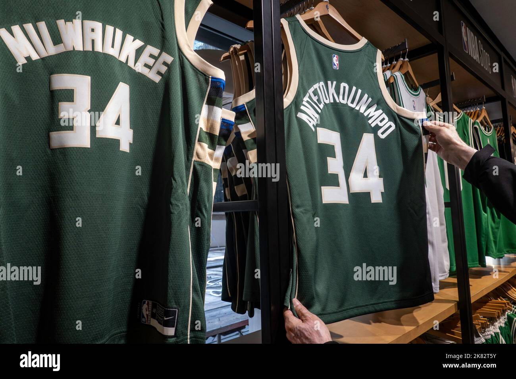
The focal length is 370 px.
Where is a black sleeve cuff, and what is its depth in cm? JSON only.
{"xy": [477, 164], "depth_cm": 111.0}
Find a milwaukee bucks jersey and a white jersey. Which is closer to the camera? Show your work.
Milwaukee bucks jersey: at (352, 183), depth ≈ 100.1 cm
White jersey: at (432, 186), depth ≈ 132.8 cm
Comparison: 100.1 < 132.8
Closer: milwaukee bucks jersey
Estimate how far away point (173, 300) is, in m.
0.69
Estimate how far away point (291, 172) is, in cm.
85.7
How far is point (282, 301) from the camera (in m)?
0.81
